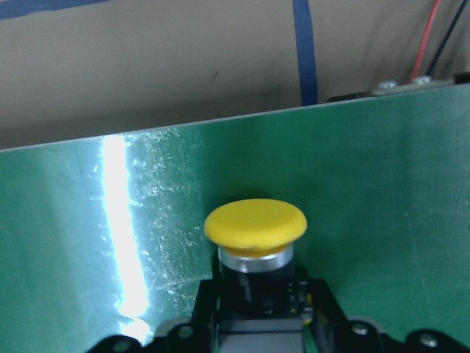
The span of the yellow button along its longest direction is 0.041 metres.
